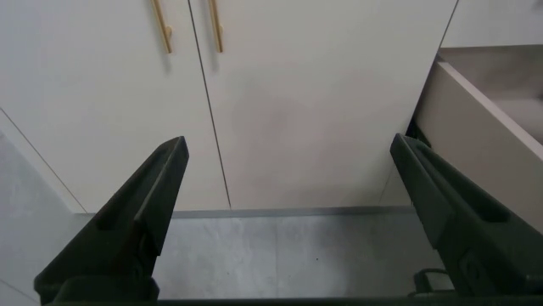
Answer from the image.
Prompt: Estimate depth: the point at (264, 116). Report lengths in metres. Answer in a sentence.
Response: From the viewpoint of this photo, the point at (264, 116) is 0.55 m away.

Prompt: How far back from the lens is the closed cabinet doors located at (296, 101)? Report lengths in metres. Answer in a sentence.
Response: In camera coordinates, the closed cabinet doors located at (296, 101) has a depth of 0.53 m.

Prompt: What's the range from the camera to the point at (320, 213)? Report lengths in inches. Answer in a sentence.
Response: The distance from the camera to the point at (320, 213) is 34 in.

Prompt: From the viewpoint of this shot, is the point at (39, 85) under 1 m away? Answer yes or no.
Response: yes

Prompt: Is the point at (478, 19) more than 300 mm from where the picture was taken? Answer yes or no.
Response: yes

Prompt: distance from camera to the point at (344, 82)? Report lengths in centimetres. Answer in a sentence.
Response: The point at (344, 82) lies at roughly 50 cm from the camera.

